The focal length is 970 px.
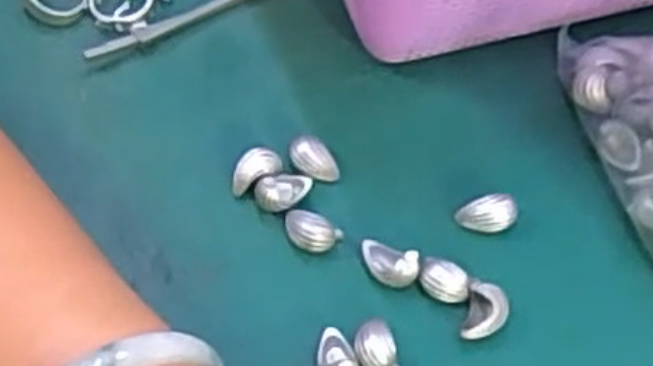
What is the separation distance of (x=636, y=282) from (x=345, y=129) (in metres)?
0.112

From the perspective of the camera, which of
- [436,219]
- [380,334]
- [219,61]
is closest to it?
[380,334]

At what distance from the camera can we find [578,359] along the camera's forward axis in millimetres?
323

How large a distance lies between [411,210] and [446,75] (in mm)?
63

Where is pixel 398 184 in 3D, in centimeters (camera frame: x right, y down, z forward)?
(2.5, 0.1, 34.9)

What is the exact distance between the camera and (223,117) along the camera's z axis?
36.6 cm

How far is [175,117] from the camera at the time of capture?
363mm

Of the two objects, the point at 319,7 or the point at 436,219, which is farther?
the point at 319,7

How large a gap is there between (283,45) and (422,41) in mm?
57

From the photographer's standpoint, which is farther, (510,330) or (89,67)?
(89,67)

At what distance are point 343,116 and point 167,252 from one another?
86mm

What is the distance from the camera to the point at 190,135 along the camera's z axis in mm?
359

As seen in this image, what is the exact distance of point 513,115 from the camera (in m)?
0.371

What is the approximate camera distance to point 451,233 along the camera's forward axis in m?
0.344

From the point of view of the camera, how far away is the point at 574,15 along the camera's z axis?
381 millimetres

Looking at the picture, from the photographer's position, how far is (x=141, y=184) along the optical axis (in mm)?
345

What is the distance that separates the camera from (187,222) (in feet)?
1.110

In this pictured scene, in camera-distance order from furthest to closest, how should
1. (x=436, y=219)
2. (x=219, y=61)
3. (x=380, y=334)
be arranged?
1. (x=219, y=61)
2. (x=436, y=219)
3. (x=380, y=334)

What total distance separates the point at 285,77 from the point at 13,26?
0.366 ft

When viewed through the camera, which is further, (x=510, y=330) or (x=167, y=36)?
(x=167, y=36)

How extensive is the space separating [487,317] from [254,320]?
0.243ft

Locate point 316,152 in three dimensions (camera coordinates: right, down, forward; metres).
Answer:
(-0.004, -0.011, 0.346)

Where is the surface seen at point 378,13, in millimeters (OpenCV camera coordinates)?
(16, -55, 323)
